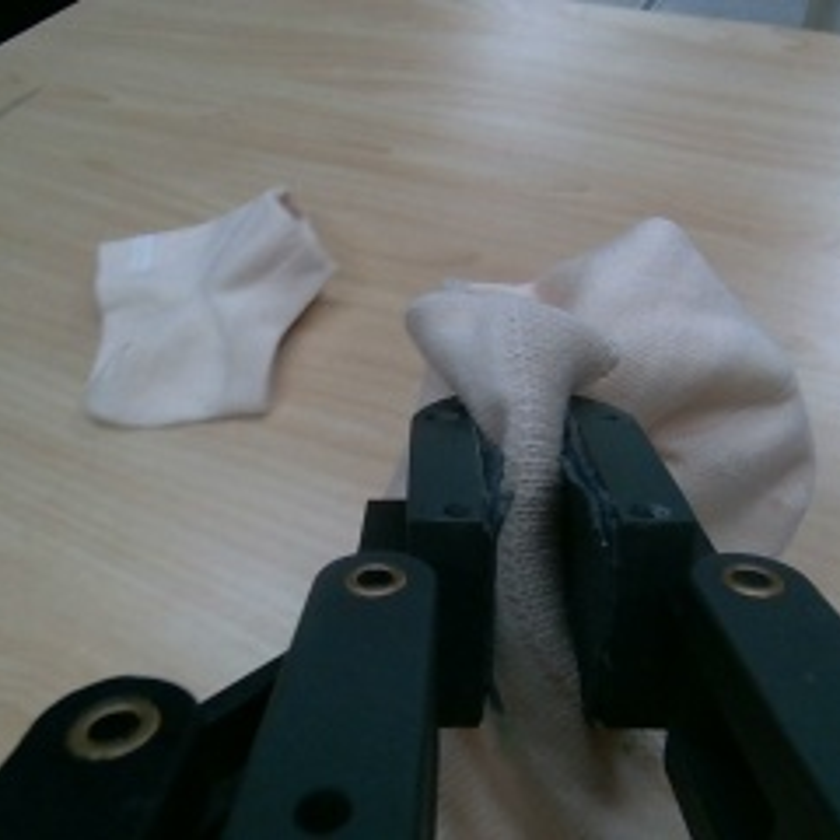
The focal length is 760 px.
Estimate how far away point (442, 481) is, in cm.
8.3
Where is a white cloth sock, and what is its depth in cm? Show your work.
Position in the image: (208, 288)
Edges: (102, 323), (313, 295)
Span in pixels = √((313 − 102)² + (323 − 295)²) = 213 px
True span ≈ 8.2 cm
Distance = focal length × true span / span in pixels = 760 × 8.2 / 213 = 29.3 cm
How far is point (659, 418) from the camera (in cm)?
12.8
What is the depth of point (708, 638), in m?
0.066
